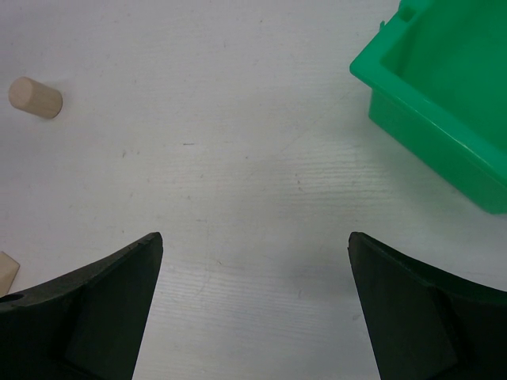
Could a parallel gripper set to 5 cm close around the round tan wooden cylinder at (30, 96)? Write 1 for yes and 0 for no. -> 1
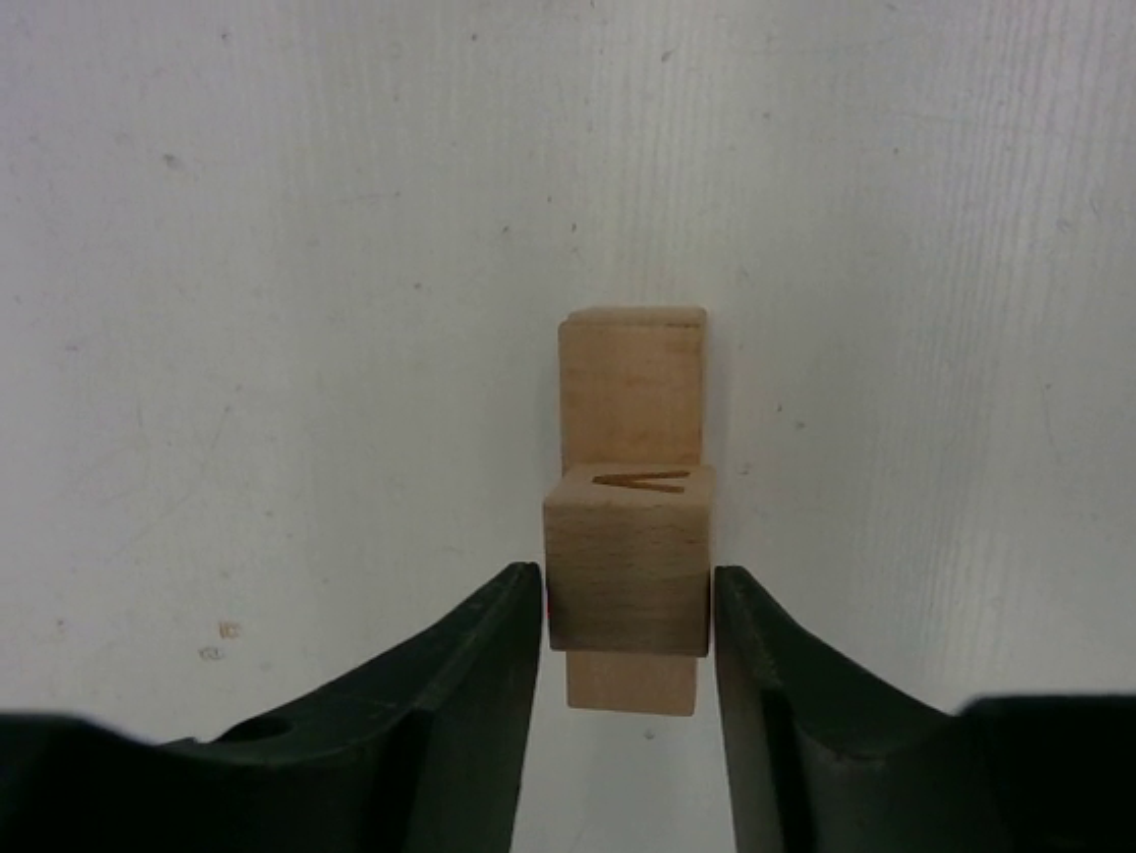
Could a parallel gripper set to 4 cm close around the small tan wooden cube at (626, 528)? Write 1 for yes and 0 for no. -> 1
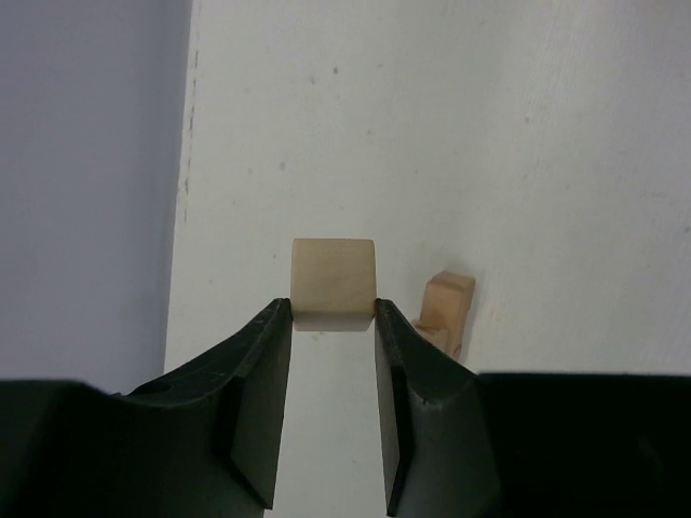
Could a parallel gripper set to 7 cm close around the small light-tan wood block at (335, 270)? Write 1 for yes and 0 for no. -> 1
